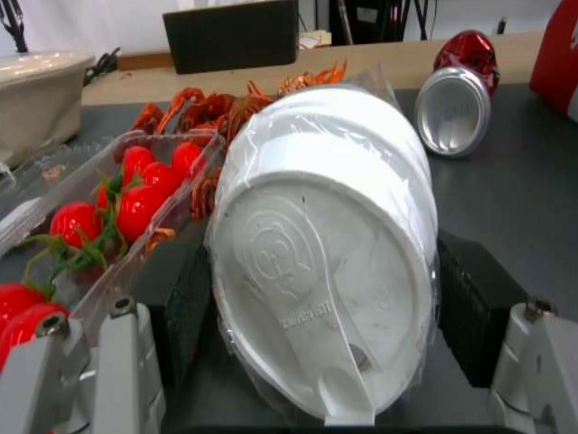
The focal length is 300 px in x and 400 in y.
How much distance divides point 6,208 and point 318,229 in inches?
11.96

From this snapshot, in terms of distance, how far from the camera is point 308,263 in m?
0.095

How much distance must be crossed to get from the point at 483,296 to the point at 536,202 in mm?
167

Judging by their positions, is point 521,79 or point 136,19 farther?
point 136,19

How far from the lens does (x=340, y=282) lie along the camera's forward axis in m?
0.096

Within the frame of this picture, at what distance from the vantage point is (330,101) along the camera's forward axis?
10.7 centimetres

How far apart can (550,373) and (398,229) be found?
4.1 cm

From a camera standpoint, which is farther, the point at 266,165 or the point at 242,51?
the point at 242,51

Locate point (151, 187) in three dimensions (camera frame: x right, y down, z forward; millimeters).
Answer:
(-97, -16, 211)

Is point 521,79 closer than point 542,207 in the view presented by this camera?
No

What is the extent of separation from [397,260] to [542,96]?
0.347m

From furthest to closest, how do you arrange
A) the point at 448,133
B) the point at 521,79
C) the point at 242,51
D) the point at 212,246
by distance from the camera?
the point at 242,51 → the point at 521,79 → the point at 448,133 → the point at 212,246

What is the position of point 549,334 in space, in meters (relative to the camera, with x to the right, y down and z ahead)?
(0.060, 0.020, 0.069)

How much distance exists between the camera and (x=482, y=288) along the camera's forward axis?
0.088m

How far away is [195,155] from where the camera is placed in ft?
0.814

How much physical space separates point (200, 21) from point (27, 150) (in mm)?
311

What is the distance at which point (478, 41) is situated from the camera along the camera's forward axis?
0.305 metres

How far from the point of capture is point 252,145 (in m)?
0.104

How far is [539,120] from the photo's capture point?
288 mm

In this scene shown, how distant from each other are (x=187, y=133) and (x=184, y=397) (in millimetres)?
186

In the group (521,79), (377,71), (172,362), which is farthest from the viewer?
(377,71)

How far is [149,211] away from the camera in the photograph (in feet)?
0.668

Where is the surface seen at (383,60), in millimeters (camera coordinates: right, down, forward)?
(156, -194, 497)
